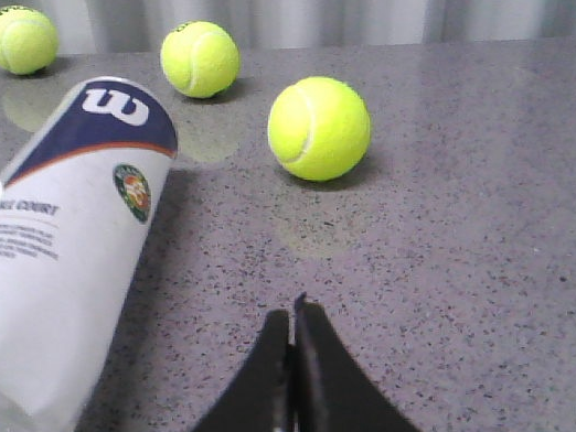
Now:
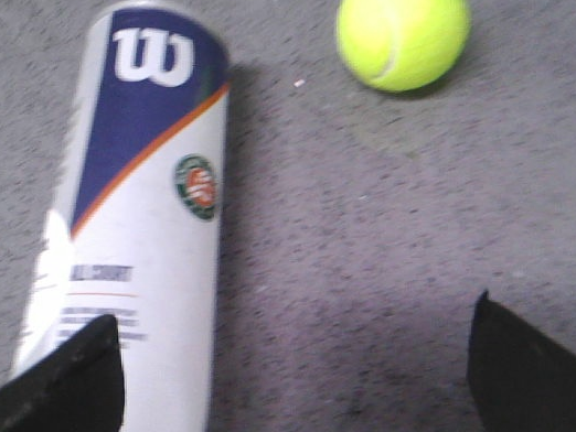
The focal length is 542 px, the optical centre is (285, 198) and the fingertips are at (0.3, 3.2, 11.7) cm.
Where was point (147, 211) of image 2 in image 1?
[85, 180]
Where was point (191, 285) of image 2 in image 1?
[110, 247]
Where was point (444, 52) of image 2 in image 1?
[352, 149]
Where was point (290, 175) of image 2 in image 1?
[217, 236]
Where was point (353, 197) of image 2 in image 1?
[274, 250]
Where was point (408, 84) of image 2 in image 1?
[324, 172]
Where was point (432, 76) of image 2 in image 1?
[343, 168]
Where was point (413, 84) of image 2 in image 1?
[328, 173]
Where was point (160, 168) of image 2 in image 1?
[105, 160]
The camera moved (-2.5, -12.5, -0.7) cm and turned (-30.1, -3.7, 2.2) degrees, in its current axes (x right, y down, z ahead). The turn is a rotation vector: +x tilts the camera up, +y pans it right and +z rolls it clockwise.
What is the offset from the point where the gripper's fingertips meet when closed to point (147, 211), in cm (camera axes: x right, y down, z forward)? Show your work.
Match in image 1: (85, 180)
Lens distortion: small
Without the rotation = (85, 180) rotated by (30.1, 3.7, -2.2) degrees = (88, -127)
Disparity in y = -127 − 211 = -338 px
Pixels from centre = -127 − 198 = -325 px
Depth = (focal length × move down − pixels from centre × move ahead) / disparity = (542 × (-12.5) − (-325) × (-0.7)) / (-338) = (-6775 − 227.5) / (-338) = -7002.5 / (-338) = 20.7 cm
Right of the camera = (x − centre x) × depth / focal length = (147 − 285) × 20.7 / 542 = -5.3 cm
Down from the camera = (y − centre y) × depth / focal length = (211 − 198) × 20.7 / 542 = 0.5 cm
Offset = (right, down, depth) − fingertips = (-5.3, 0.5, 20.7) − (0.3, 3.2, 11.7) = (-5.6, -2.7, 9.0) cm
Would the fingertips close on that exact spot? no
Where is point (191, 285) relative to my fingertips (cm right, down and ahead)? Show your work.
Match in image 1: (110, 247)
Lens distortion: small
Without the rotation = (110, 247) rotated by (30.1, 3.7, -2.2) degrees = (131, -45)
Disparity in y = -45 − 285 = -330 px
Pixels from centre = -45 − 198 = -243 px
Depth = (focal length × move down − pixels from centre × move ahead) / disparity = (542 × (-12.5) − (-243) × (-0.7)) / (-330) = (-6775 − 170.1) / (-330) = -6945.1 / (-330) = 21.0 cm
Right of the camera = (x − centre x) × depth / focal length = (191 − 285) × 21.0 / 542 = -3.6 cm
Down from the camera = (y − centre y) × depth / focal length = (285 − 198) × 21.0 / 542 = 3.4 cm
Offset = (right, down, depth) − fingertips = (-3.6, 3.4, 21.0) − (0.3, 3.2, 11.7) = (-3.9, 0.2, 9.3) cm
Would the fingertips close on that exact spot? no
